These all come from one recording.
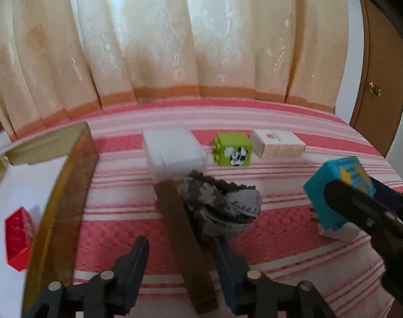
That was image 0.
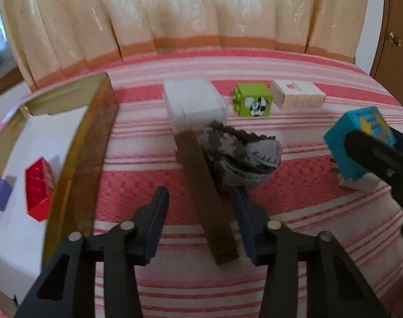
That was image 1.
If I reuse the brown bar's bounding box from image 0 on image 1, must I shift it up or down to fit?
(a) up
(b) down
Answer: a
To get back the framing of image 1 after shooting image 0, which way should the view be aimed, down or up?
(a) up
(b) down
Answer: b
